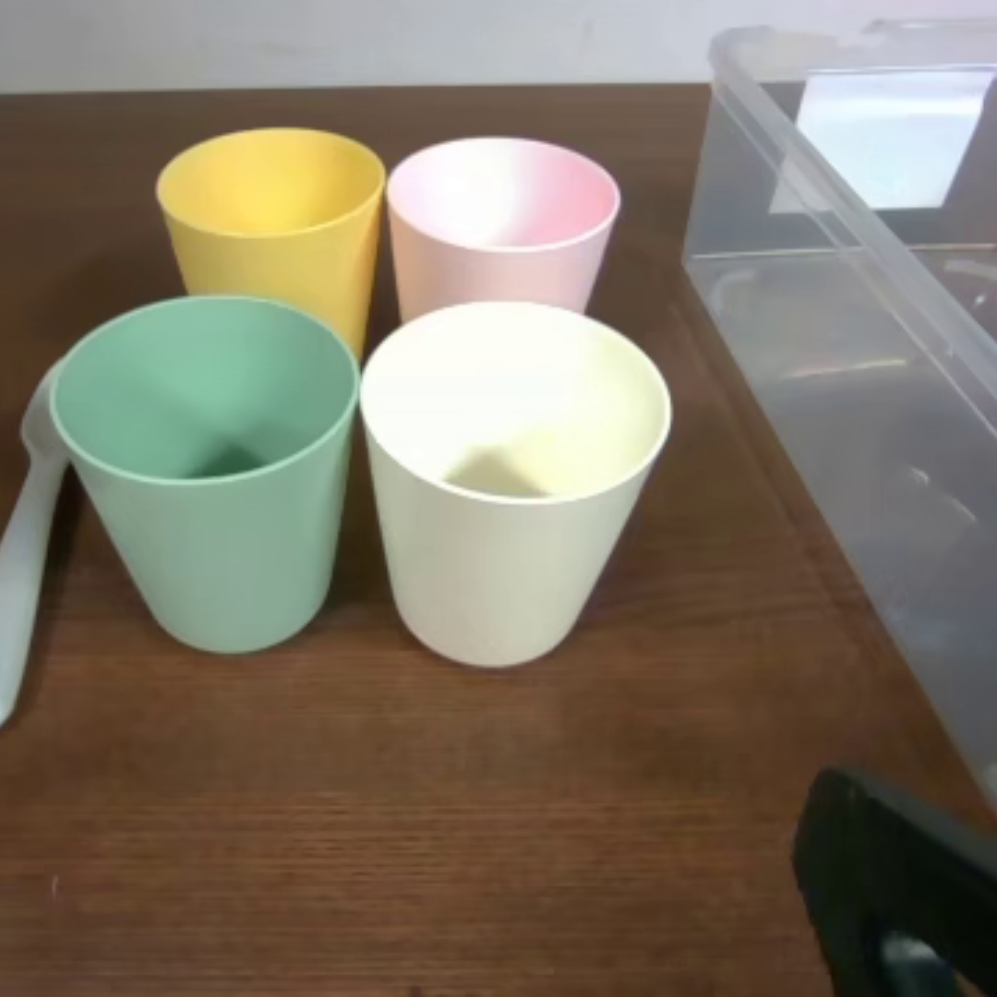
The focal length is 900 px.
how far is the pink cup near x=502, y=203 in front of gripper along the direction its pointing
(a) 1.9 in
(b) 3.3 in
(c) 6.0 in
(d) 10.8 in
d
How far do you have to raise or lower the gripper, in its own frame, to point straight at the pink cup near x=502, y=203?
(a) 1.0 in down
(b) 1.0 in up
b
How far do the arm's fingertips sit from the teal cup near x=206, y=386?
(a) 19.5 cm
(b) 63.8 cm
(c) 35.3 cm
a
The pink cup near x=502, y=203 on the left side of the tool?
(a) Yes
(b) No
b
